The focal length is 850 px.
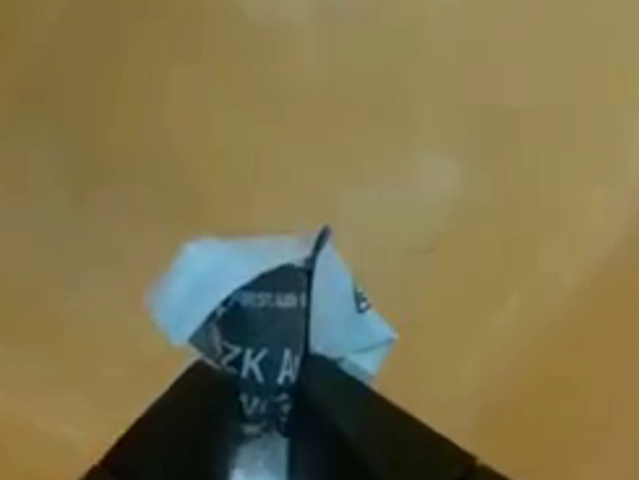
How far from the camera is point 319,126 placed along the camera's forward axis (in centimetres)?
15.4

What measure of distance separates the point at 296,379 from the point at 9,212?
2.91 inches

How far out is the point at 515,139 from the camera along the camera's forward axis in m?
0.163

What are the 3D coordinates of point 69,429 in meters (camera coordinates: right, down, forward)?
(-0.050, 0.038, 0.164)

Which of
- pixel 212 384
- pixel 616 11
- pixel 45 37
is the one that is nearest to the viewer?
pixel 212 384

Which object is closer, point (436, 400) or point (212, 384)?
point (212, 384)

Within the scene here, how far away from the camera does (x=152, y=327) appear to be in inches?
6.30

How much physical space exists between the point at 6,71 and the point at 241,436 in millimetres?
78

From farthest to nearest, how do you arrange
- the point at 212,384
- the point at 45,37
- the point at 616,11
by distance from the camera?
the point at 616,11 > the point at 45,37 > the point at 212,384

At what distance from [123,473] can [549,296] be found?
12.0 cm

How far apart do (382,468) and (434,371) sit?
10.4cm

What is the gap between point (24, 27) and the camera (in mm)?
135

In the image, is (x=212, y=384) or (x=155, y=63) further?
(x=155, y=63)

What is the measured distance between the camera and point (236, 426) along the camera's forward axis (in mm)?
99

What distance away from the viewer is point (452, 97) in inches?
6.19

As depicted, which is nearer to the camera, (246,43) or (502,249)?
(246,43)

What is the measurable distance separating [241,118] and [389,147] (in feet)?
0.092

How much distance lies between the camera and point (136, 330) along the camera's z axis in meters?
0.160

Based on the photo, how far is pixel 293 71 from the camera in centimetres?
14.9

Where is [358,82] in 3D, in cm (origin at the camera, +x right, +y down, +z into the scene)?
(0.6, -2.8, 15.2)

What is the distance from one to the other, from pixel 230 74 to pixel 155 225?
31 mm

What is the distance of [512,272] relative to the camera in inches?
6.80

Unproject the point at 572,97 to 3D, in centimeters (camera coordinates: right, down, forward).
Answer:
(4.5, -2.6, 16.2)
